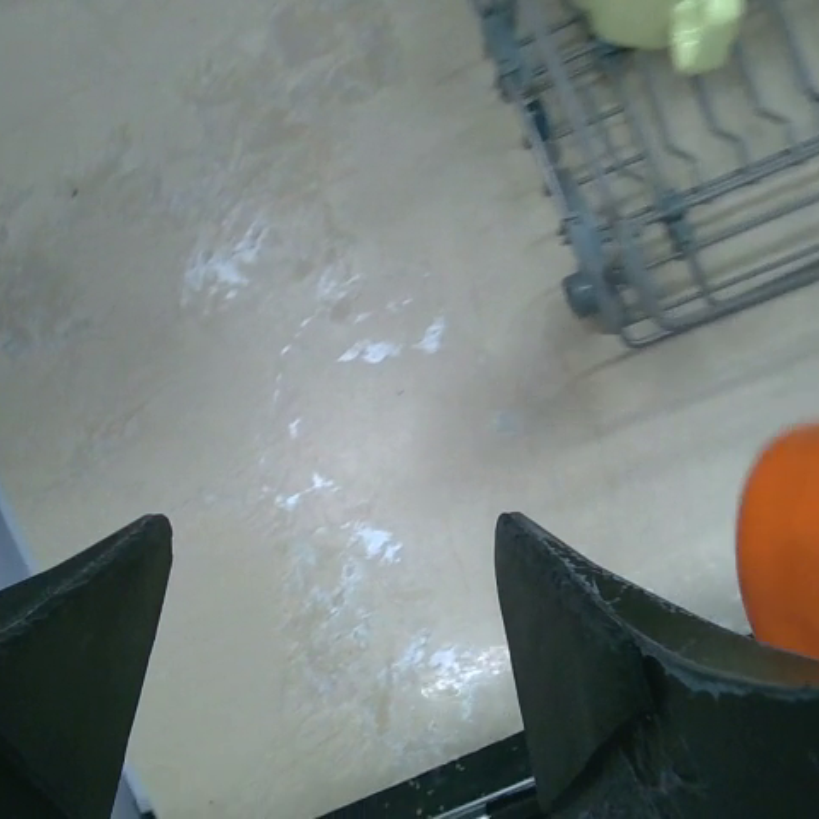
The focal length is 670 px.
Please estimate the fingertips' distance from the pale yellow-green mug at (698,29).

I estimate 0.308 m.

